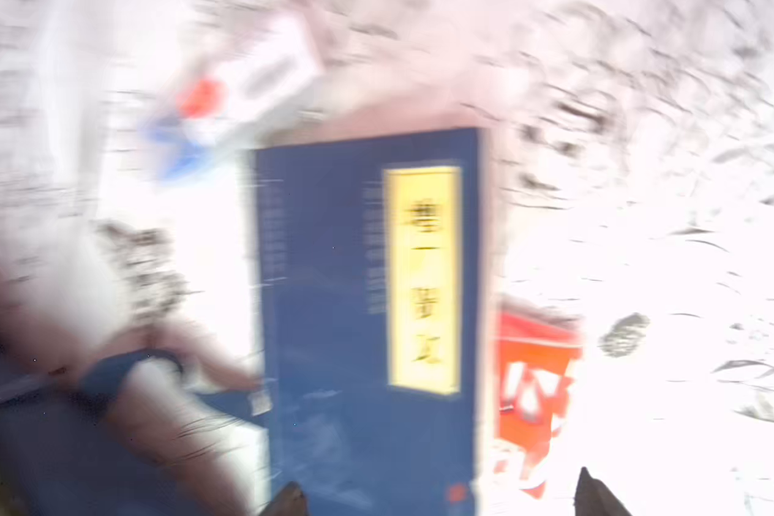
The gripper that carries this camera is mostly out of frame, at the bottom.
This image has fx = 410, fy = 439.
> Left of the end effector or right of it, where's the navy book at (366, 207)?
Left.
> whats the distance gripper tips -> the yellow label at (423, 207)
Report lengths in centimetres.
About 11.4 cm.
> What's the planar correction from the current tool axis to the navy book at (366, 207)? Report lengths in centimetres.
Left 3.1 cm / up 2.6 cm.
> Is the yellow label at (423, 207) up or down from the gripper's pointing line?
Up.
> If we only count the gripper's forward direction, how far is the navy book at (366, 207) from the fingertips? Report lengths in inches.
About 4.8 in.
